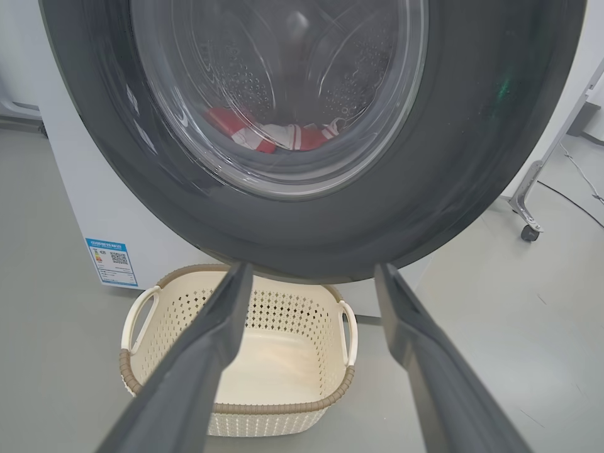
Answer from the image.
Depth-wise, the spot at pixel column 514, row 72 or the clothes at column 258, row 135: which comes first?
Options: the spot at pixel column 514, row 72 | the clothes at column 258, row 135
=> the spot at pixel column 514, row 72
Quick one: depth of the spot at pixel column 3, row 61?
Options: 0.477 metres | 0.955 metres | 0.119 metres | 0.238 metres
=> 0.955 metres
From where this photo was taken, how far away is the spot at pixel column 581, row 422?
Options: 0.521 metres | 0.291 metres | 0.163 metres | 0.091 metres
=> 0.521 metres
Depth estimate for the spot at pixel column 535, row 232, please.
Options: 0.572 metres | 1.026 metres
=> 1.026 metres
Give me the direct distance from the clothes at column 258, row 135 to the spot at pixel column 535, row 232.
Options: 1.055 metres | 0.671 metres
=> 1.055 metres
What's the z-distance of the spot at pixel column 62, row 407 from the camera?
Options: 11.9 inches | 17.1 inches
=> 17.1 inches
